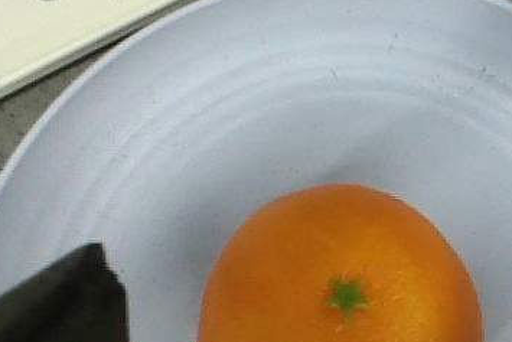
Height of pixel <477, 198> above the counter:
0 mm
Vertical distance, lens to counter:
231 mm
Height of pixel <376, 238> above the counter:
60 mm
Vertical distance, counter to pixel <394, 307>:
63 mm
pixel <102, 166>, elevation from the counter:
15 mm
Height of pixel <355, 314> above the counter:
63 mm
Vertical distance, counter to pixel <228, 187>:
0 mm
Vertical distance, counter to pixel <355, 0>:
26 mm
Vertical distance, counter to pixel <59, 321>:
139 mm
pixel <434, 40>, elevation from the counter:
17 mm
